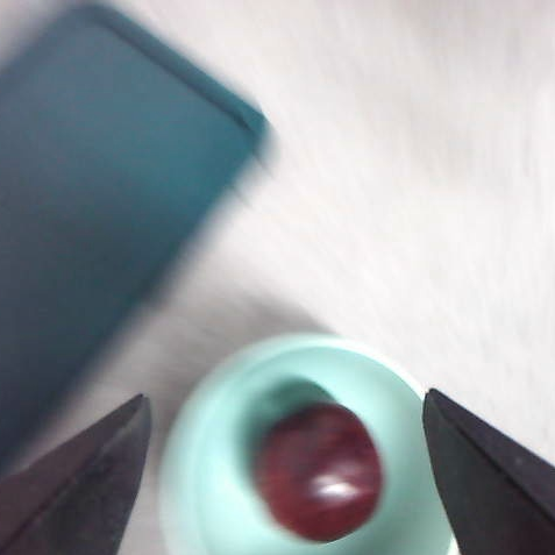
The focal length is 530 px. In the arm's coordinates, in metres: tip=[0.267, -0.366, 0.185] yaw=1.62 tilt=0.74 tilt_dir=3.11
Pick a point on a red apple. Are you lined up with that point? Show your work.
Red apple: pixel (318, 465)
Spot straight below the gripper: (273, 448)
Error right in the image ≈ 0.019 m
Error up in the image ≈ -0.008 m
Image right, in the arm's axes = (cos(yaw), sin(yaw)) = (cos(1.62), sin(1.62)) = (-0.049, 0.999)
Image up, in the arm's axes = (-sin(yaw), cos(yaw)) = (-0.999, -0.049)
Move = error right × image right + error up × image up = 0.019 × (-0.049, 0.999) + (-0.008) × (-0.999, -0.049) = (0.007, 0.019) m
New position = tip + move = (0.267, -0.366) + (0.007, 0.019) = (0.274, -0.347) m
Distance to move = √(0.007² + 0.019²) = 0.02025 m
Lined up (within 0.02 m)? 0.02025 ≥ 0.02, so no
